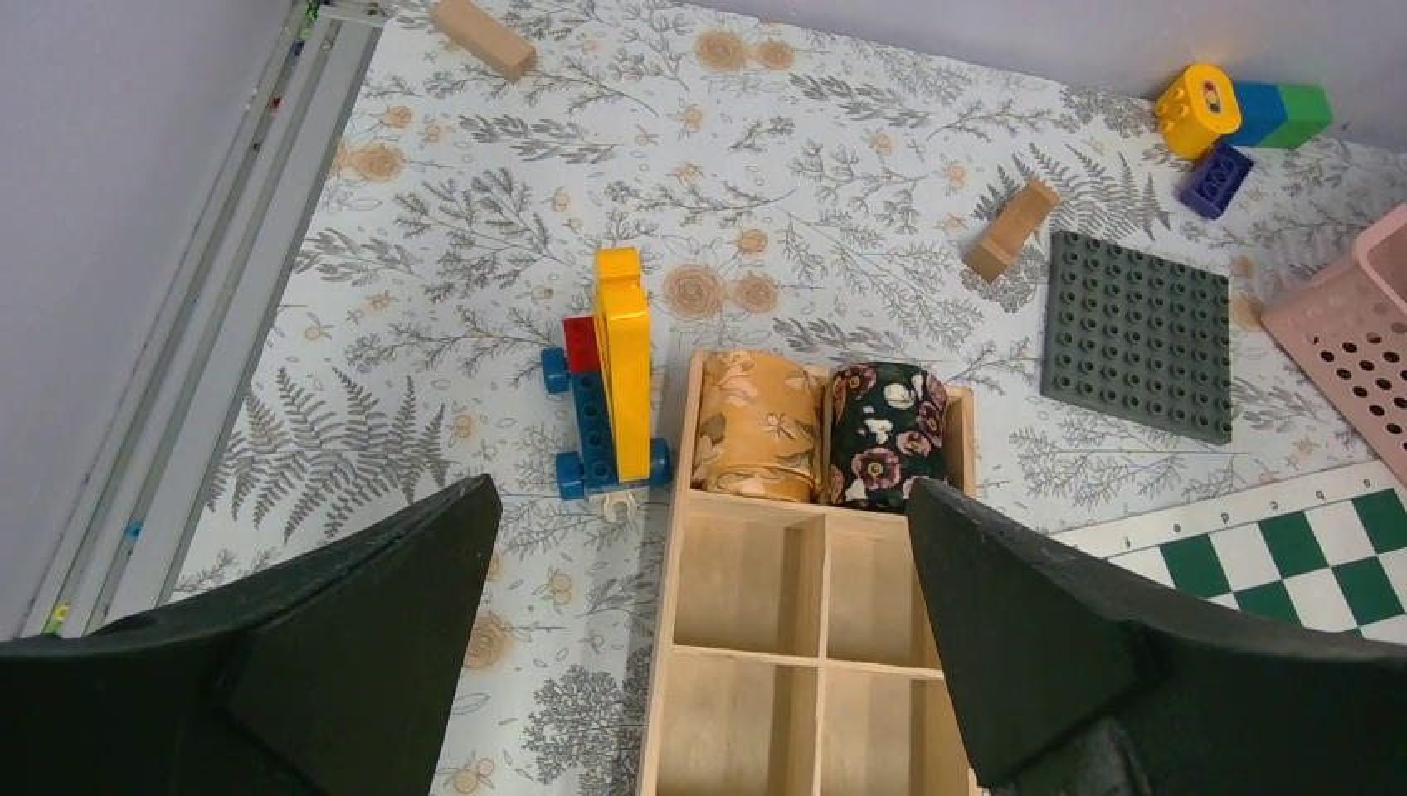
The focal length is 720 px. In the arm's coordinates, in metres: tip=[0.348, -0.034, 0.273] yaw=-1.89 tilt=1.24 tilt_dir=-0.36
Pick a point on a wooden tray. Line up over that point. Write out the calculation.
Wooden tray: pixel (798, 692)
Going straight down, the gripper lands at: (640, 607)
Error right in the picture ≈ 0.083 m
Error up in the picture ≈ -0.043 m
Picture right, in the arm's axes = (cos(yaw), sin(yaw)) = (cos(-1.89), sin(-1.89)) = (-0.314, -0.949)
Picture up, in the arm's axes = (-sin(yaw), cos(yaw)) = (0.949, -0.314)
Move = error right * picture right + error up * picture up = 0.083 * (-0.314, -0.949) + (-0.043) * (0.949, -0.314) = (-0.067, -0.065) m
Goal = tip + move = (0.348, -0.034) + (-0.067, -0.065) = (0.281, -0.099) m
Distance to move = sqrt((-0.067)^2 + (-0.065)^2) = 0.093 m
Already lined up (within 0.02 m)? 0.093 >= 0.02, so no
